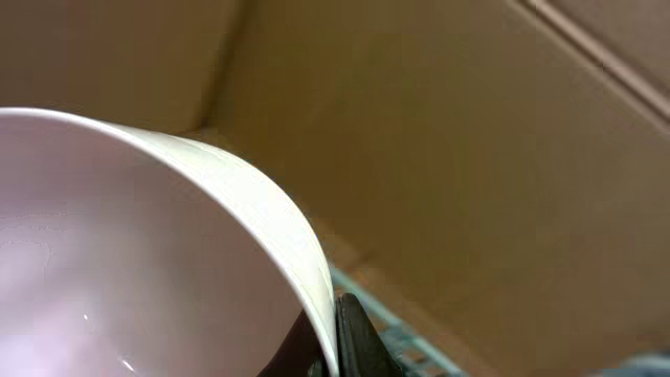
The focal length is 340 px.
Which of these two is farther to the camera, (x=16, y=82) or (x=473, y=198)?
(x=473, y=198)

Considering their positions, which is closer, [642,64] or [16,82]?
[16,82]

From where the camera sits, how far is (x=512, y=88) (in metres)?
0.44

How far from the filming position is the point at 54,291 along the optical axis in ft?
0.37

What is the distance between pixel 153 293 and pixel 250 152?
0.54 metres

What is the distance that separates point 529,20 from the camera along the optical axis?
1.324 feet

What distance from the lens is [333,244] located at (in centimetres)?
60.6

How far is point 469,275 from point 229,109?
1.678ft

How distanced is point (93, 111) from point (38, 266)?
16.22 inches

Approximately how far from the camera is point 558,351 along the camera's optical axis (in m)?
0.55

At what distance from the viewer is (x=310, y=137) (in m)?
0.58

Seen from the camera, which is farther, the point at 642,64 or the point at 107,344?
the point at 642,64

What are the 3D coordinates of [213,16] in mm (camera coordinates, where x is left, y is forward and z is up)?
(181, 513, 260)

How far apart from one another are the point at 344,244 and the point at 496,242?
0.825 feet

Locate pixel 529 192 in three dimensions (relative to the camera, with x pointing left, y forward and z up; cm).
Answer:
(-27.8, 47.7, -0.7)

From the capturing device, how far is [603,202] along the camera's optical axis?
44.4 centimetres

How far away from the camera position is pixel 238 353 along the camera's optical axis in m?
0.11

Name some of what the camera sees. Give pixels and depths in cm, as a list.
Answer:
- white bowl [125, 251]: 11.5 cm
